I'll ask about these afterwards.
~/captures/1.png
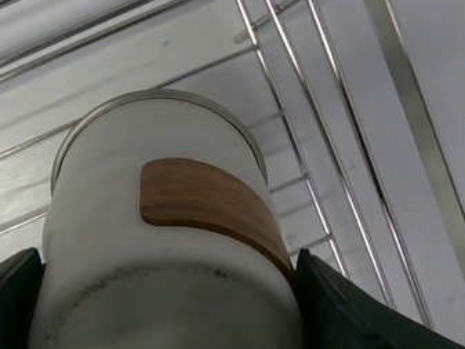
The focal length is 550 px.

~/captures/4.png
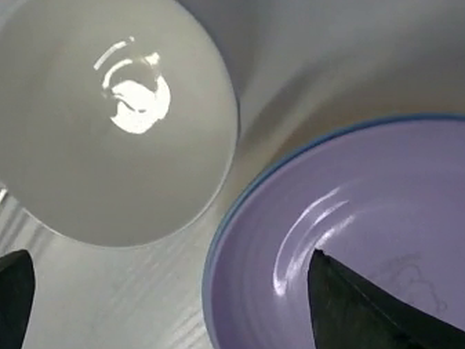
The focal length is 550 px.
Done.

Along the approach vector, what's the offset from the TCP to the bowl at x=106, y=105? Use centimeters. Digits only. 14.2
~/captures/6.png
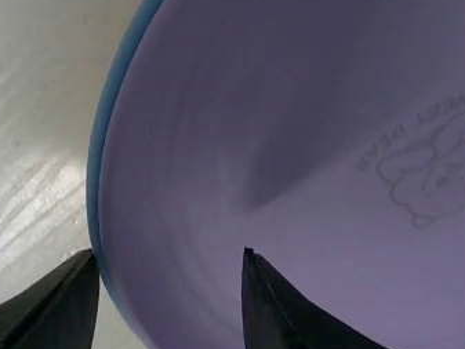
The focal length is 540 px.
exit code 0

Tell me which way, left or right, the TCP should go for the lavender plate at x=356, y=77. right
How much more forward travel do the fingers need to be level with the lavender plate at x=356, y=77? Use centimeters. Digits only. 3.4
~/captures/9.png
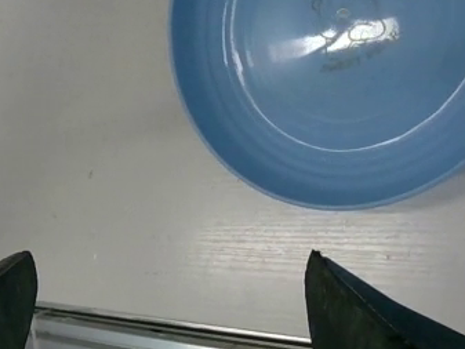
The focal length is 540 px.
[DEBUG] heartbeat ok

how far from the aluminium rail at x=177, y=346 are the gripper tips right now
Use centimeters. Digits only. 26.0
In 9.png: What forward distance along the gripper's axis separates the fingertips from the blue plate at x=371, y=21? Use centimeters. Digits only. 17.2
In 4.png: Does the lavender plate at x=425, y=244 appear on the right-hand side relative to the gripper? yes
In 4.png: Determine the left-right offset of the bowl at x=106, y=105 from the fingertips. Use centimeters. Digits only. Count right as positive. -3.9
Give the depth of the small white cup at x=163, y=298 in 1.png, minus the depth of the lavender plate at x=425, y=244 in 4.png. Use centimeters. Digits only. -14.8
